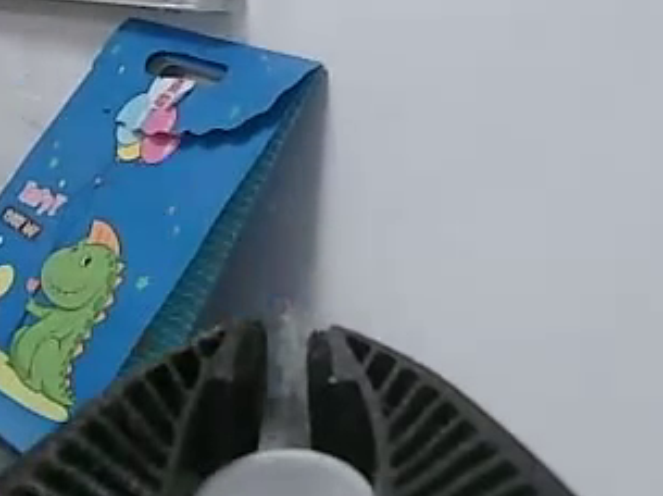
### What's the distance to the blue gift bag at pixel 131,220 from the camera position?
About 58.0 cm.

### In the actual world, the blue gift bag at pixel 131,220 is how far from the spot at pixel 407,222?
Straight line: 16.3 cm.

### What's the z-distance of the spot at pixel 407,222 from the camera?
Approximately 54.8 cm.

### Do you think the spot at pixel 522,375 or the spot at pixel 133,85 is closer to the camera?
The spot at pixel 522,375, by the look of it.

